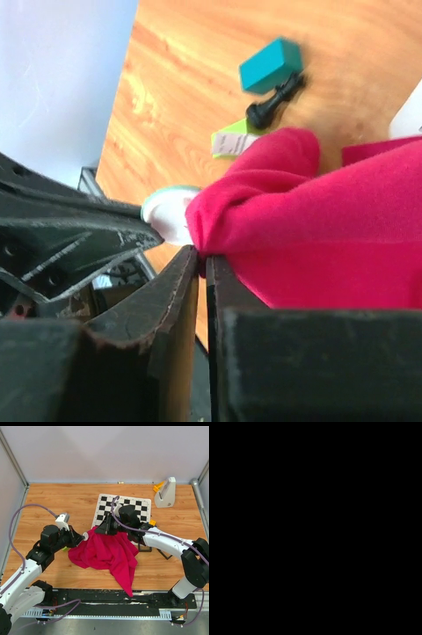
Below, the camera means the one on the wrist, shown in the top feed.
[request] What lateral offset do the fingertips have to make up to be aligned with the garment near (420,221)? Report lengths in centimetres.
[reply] 8.8 to the right
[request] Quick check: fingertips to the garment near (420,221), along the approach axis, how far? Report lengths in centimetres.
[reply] 1.1
